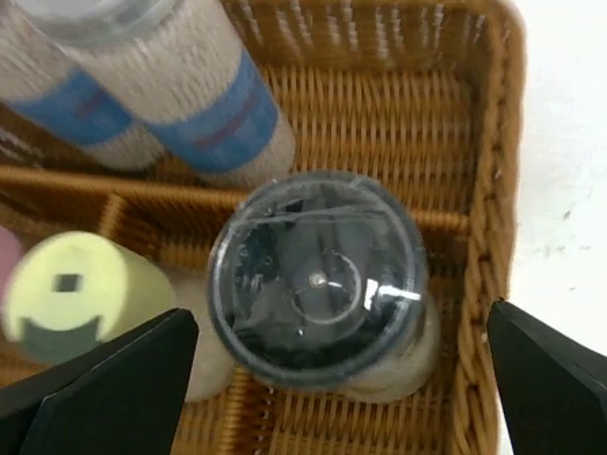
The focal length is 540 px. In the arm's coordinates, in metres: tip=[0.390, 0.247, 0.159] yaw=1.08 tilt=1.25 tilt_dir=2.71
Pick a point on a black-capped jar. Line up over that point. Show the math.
Black-capped jar: at (323, 279)
Spot straight below the gripper: (340, 318)
Offset right in the image ≈ -0.003 m
Offset up in the image ≈ 0.010 m
Image right, in the arm's axes = (cos(yaw), sin(yaw)) = (cos(1.08), sin(1.08)) = (0.471, 0.882)
Image up, in the arm's axes = (-sin(yaw), cos(yaw)) = (-0.882, 0.471)
Move = offset right × image right + offset up × image up = -0.003 × (0.471, 0.882) + 0.010 × (-0.882, 0.471) = (-0.010, 0.002) m
New position = tip + move = (0.390, 0.247) + (-0.010, 0.002) = (0.380, 0.249) m
Distance to move = √((-0.010)² + 0.002²) = 0.010 m
Lined up before moving (within 0.02 m)? 0.010 < 0.02, so yes
